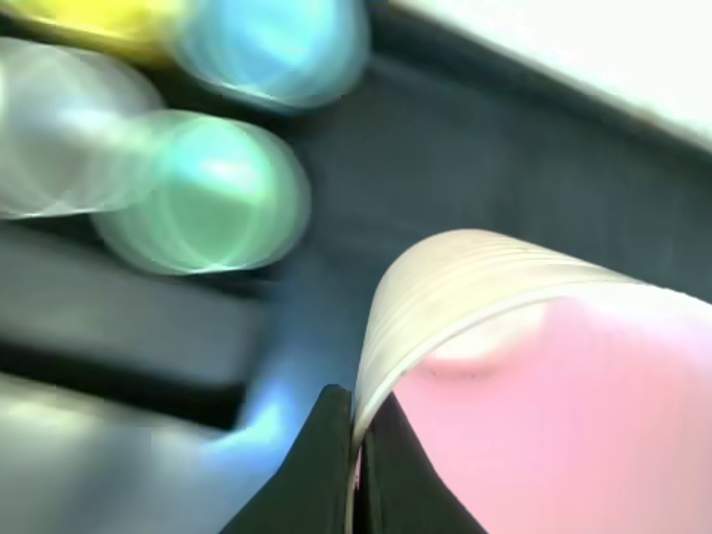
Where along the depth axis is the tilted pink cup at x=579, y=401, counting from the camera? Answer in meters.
0.15 m
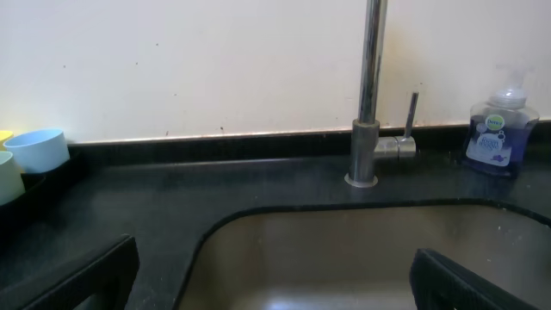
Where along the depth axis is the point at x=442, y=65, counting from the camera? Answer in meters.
0.46 m
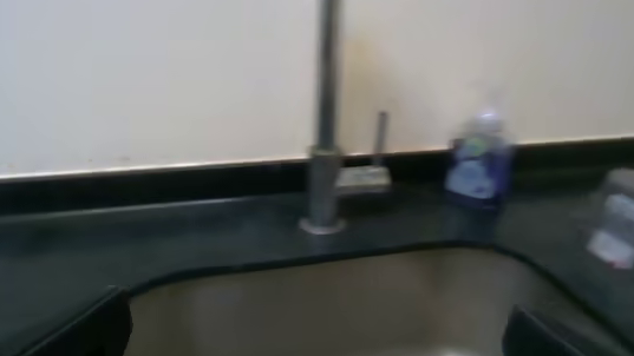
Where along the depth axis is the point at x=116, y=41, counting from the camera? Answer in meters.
0.42 m
